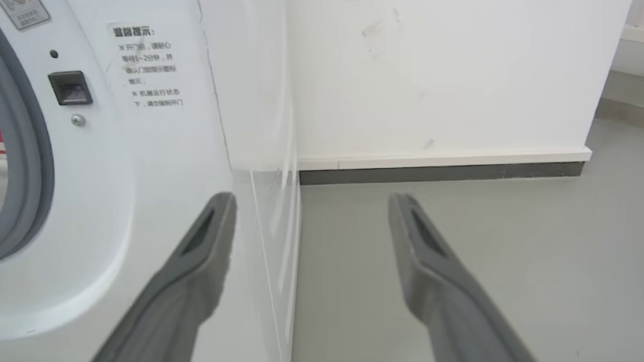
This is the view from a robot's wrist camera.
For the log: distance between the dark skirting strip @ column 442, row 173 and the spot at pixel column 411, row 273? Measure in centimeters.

90.9 cm

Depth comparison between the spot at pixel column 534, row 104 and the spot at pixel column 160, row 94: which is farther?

the spot at pixel column 534, row 104

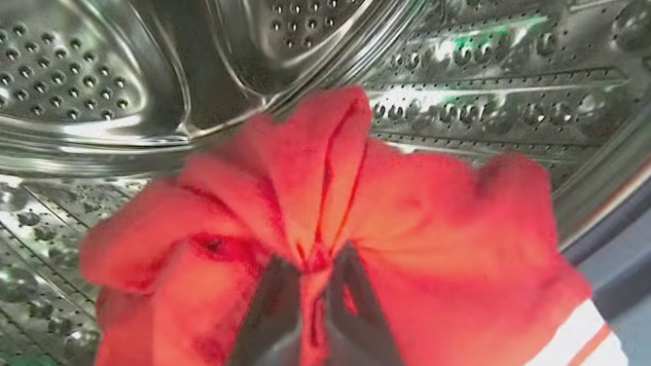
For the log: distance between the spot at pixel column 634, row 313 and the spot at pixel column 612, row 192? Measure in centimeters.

4.8 cm

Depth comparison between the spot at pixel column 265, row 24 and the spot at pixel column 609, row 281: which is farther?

the spot at pixel column 265, row 24

